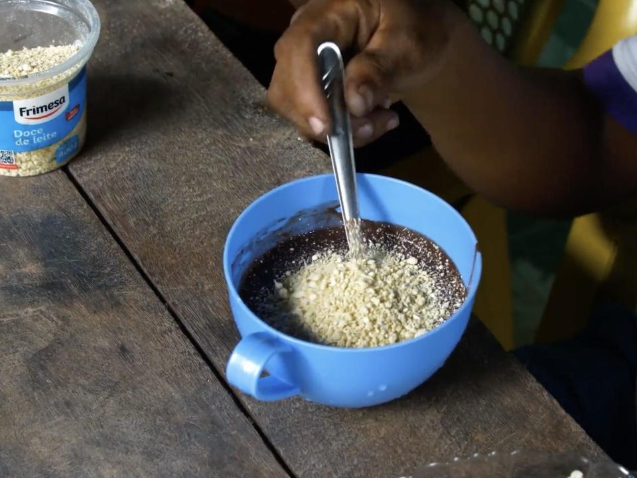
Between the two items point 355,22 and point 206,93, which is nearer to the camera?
point 355,22

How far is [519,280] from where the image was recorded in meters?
1.70

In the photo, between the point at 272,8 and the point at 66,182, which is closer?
the point at 66,182

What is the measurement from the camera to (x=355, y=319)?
0.57 metres

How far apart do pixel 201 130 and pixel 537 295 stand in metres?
1.06

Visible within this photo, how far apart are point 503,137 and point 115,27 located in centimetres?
45

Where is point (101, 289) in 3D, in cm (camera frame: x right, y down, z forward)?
(-18, 4, 66)

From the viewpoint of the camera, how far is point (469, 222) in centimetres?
115

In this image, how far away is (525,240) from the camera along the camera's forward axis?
176cm

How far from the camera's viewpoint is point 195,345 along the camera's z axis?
2.05ft

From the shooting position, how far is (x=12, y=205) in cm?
73

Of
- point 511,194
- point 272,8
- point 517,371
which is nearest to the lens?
point 517,371

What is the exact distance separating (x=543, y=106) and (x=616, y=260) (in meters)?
0.23

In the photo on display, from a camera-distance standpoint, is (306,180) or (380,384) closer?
(380,384)

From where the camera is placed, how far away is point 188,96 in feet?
2.77

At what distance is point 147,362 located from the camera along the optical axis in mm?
609

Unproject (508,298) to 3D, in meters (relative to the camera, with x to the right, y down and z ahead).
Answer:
(0.29, 0.09, 1.22)

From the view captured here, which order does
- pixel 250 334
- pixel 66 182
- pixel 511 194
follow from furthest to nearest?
pixel 511 194 > pixel 66 182 > pixel 250 334

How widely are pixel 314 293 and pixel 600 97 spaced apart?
48cm

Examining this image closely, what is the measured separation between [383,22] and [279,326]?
0.30 metres

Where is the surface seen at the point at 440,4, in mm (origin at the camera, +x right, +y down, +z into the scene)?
(115, -221, 763)

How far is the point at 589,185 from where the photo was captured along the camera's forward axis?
90 cm

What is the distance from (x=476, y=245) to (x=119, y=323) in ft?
0.92
